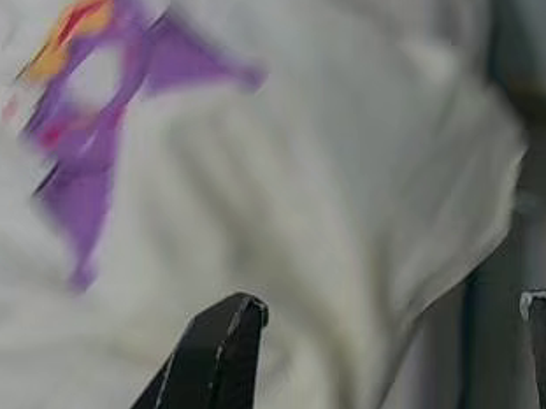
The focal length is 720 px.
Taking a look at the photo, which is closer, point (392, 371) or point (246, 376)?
point (246, 376)

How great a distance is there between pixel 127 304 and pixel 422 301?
135mm

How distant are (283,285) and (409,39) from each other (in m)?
0.135

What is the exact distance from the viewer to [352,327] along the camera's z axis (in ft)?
1.052

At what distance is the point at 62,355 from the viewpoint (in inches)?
11.83

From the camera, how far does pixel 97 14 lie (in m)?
0.347

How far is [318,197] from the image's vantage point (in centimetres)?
31.3

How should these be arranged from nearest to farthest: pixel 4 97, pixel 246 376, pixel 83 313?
pixel 246 376 → pixel 83 313 → pixel 4 97

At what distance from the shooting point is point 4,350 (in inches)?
11.96

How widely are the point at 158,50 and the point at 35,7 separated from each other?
0.081m

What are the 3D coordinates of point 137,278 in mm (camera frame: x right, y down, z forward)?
(-56, 31, 307)

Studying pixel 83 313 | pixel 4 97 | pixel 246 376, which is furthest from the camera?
pixel 4 97

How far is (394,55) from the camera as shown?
0.338m

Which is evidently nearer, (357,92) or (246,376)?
(246,376)

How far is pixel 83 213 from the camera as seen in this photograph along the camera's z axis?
1.041ft

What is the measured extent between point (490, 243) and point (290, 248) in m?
0.107

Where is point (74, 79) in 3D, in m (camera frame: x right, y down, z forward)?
(-0.089, -0.056, 0.339)

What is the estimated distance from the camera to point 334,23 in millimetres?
332

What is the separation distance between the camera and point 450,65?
1.151ft

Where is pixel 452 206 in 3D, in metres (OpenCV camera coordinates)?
(0.086, 0.001, 0.341)

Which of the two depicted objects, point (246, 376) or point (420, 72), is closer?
point (246, 376)

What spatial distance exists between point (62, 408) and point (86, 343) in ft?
0.089

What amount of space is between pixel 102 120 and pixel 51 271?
0.225ft
